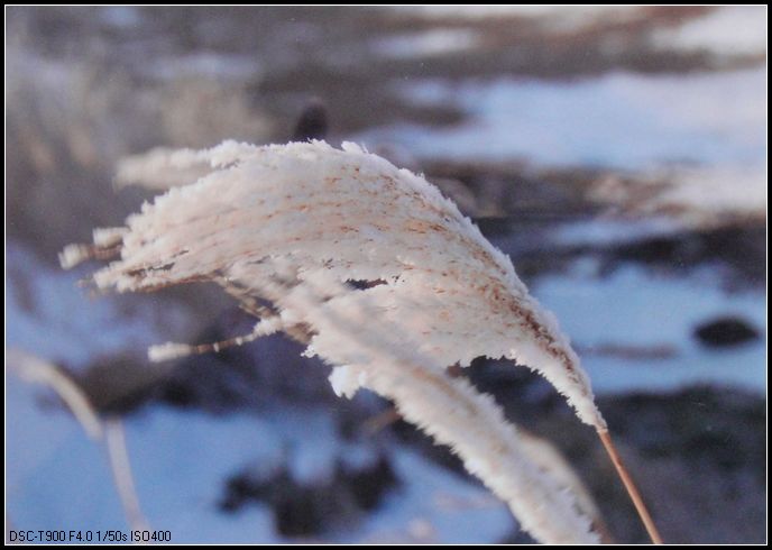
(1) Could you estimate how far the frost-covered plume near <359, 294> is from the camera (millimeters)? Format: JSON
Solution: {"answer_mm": 374}
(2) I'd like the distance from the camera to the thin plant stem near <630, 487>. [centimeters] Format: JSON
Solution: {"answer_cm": 38.9}
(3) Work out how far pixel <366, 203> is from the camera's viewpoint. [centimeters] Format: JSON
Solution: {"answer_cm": 36.3}
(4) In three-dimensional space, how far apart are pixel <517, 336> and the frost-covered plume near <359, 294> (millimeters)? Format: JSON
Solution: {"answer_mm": 60}
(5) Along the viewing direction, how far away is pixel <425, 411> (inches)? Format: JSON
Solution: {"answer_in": 13.9}
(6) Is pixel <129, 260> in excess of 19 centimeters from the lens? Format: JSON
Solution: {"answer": true}
